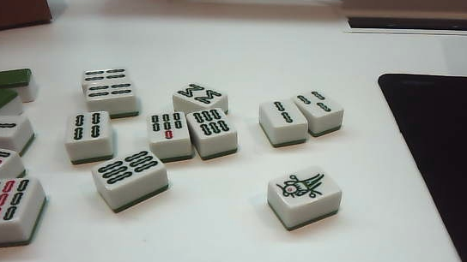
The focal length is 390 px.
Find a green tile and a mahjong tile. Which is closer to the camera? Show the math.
Green tile: pixel (16, 78), depth ≈ 38.5 cm
Mahjong tile: pixel (304, 196), depth ≈ 26.3 cm
Depths: 26.3 < 38.5
Answer: mahjong tile
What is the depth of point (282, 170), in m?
0.317
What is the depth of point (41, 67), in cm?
45.3
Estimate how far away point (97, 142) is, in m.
0.310
